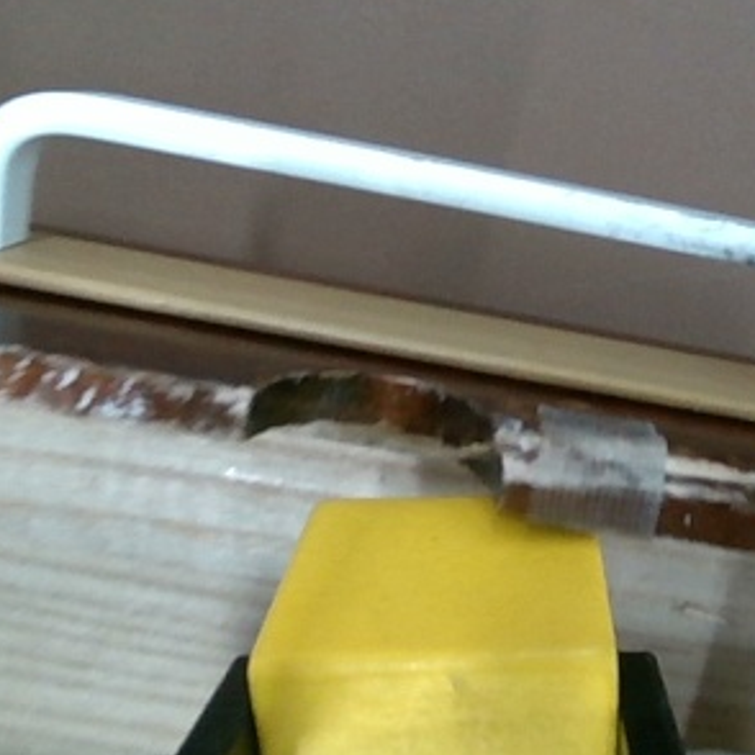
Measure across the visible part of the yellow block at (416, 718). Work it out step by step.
Physical span ~ 4.8 cm
Edges: (258, 722), (618, 715)
Span in pixels = sqrt((618 - 258)**2 + (722 - 715)**2) = 360 px
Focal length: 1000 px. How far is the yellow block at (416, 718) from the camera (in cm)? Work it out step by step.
Distance = focal length * physical span / span in pixels = 1000 * 4.8 / 360 = 13.3 cm
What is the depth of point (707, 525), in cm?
15.4
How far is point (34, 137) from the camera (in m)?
0.172
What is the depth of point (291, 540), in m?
0.222
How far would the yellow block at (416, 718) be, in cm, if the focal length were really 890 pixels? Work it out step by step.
Distance = focal length * physical span / span in pixels = 890 * 4.8 / 360 = 11.9 cm
